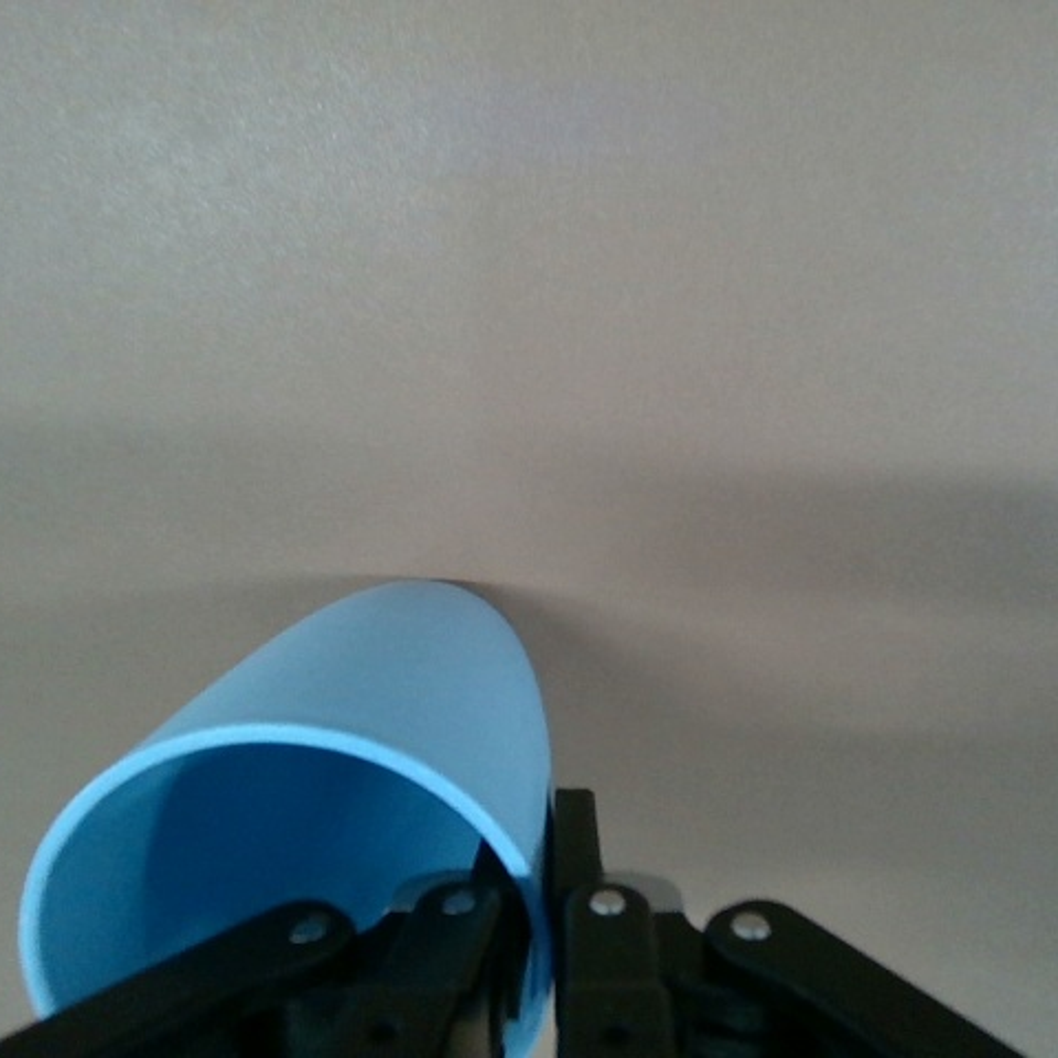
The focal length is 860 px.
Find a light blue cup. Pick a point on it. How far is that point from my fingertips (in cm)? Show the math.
Where the fingertips would meet: pixel (553, 843), depth ≈ 16.4 cm
Light blue cup: pixel (371, 799), depth ≈ 20.6 cm
Ahead = object depth - fingertip depth = 20.6 - 16.4 = 4.2 cm
Right of the fingertips ≈ -4.7 cm
Down from the fingertips ≈ 0.5 cm
Total distance = sqrt(ahead^2 + right^2 + down^2) = sqrt(4.2^2 + (-4.7)^2 + 0.5^2) = 6.3 cm
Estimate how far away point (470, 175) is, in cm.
19.6
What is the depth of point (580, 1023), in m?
0.088
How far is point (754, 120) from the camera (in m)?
0.192
